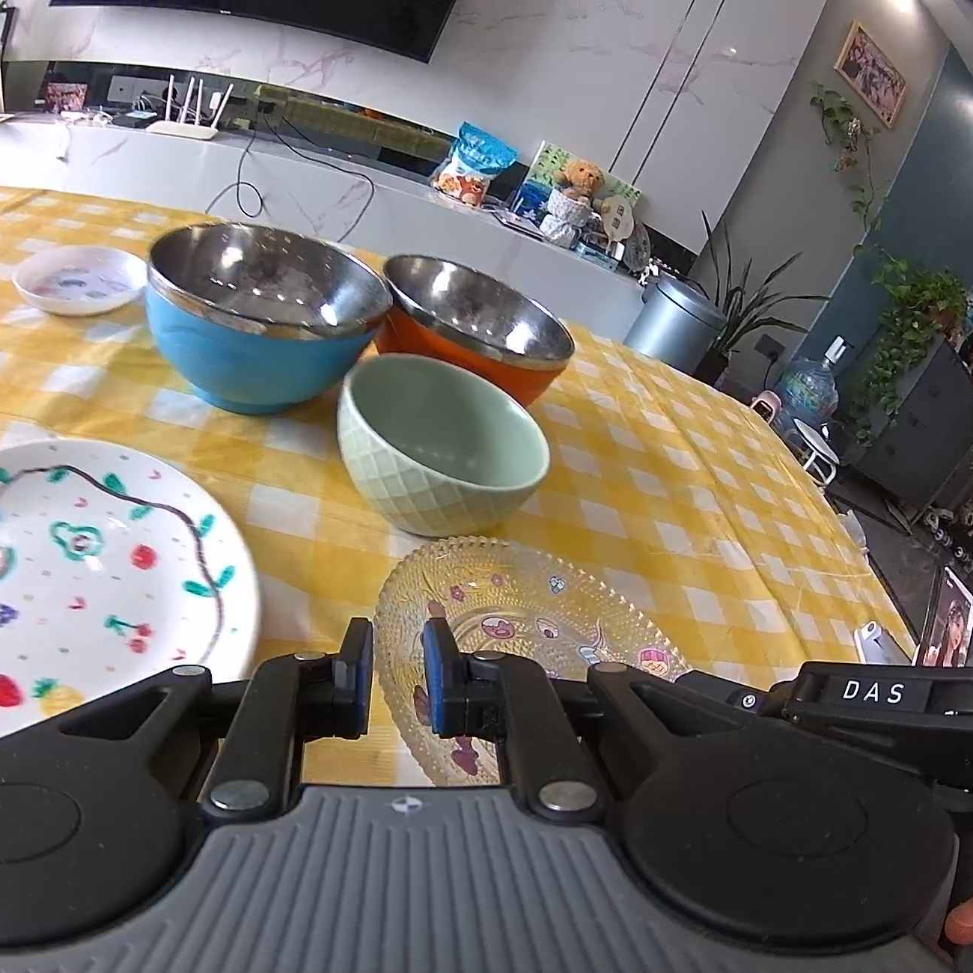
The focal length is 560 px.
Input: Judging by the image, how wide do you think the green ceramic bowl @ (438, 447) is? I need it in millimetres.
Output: Just about 93 millimetres.
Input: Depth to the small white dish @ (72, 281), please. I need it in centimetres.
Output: Maybe 30.7 centimetres.
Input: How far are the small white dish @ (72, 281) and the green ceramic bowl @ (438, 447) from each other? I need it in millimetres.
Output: Close to 270 millimetres.
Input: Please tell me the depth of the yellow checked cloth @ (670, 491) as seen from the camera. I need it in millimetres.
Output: The camera is 389 millimetres from the yellow checked cloth @ (670, 491).
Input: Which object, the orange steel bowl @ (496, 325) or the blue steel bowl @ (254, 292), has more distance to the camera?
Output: The orange steel bowl lies farther out.
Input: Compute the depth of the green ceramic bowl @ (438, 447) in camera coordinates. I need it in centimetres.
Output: Maybe 28.2 centimetres.
